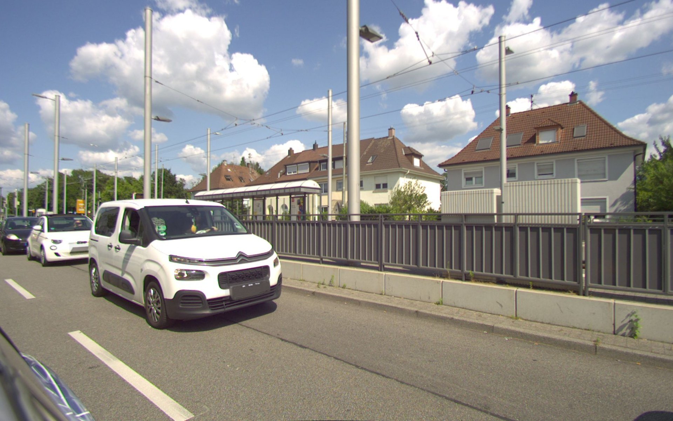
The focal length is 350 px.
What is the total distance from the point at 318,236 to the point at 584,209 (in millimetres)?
4327

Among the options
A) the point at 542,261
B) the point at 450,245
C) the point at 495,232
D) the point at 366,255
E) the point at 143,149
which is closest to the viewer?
the point at 542,261

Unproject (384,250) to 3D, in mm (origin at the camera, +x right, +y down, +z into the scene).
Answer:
(899, 680, 5913)

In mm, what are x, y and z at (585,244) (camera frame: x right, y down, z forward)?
(2986, 393, 4100)

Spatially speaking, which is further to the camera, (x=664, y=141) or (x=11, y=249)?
(x=664, y=141)

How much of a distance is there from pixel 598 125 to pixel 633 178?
5111mm

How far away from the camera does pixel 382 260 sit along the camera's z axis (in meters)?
5.97

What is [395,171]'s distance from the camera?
34989 mm

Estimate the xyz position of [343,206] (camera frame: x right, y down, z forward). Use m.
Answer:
(1.20, -0.32, 34.05)

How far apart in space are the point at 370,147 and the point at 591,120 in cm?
2163

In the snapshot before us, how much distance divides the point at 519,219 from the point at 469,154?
29.1 metres

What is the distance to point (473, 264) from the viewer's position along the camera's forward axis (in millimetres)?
4933

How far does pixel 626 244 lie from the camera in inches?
153

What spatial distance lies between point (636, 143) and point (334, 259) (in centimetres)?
2647

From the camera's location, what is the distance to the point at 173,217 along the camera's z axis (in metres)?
7.86

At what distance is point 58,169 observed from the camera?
22.4m

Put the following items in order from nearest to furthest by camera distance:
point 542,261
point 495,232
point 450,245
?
point 542,261
point 495,232
point 450,245

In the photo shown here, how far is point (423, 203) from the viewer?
32.2 metres

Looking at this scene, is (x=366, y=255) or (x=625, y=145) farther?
(x=625, y=145)

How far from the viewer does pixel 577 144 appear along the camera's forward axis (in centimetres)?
2578

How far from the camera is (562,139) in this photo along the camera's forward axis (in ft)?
89.1

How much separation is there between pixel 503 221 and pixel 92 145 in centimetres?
2710
